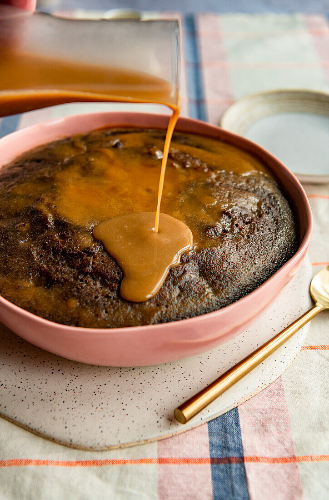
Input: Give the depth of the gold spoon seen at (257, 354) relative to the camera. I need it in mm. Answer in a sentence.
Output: The camera sees the gold spoon seen at (257, 354) at a depth of 476 millimeters.
